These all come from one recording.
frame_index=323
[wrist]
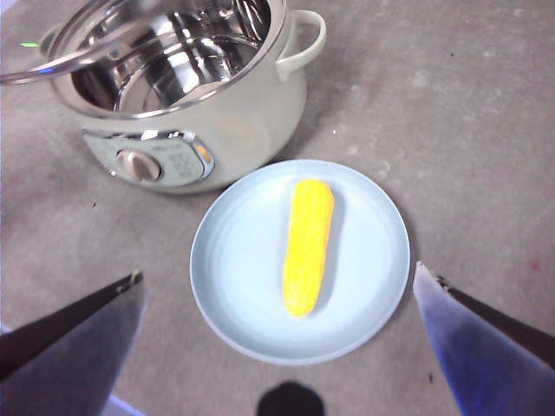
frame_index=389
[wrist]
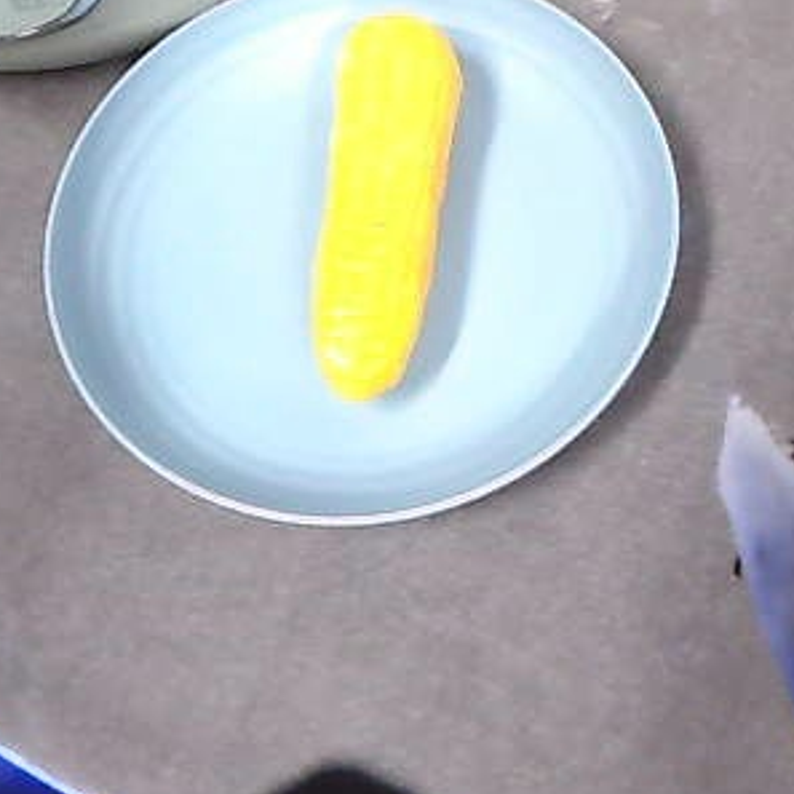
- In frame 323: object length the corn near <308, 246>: 0.13 m
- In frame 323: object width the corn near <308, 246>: 0.04 m
